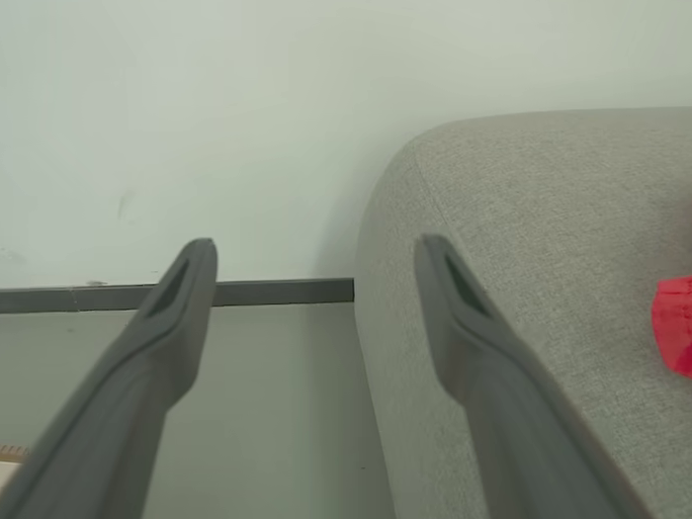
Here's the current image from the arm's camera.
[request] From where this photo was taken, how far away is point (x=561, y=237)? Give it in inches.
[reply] Relative to the camera, point (x=561, y=237) sits at a depth of 12.5 in.
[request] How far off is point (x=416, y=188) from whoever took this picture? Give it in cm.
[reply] The distance between the lens and point (x=416, y=188) is 41.5 cm.
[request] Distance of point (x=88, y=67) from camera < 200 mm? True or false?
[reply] False.
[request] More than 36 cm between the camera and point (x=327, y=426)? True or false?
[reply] True.
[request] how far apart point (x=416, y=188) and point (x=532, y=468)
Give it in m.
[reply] The segment joining point (x=416, y=188) and point (x=532, y=468) has a length of 0.362 m.
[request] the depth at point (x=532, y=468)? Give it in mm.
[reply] Point (x=532, y=468) is at a depth of 64 mm.
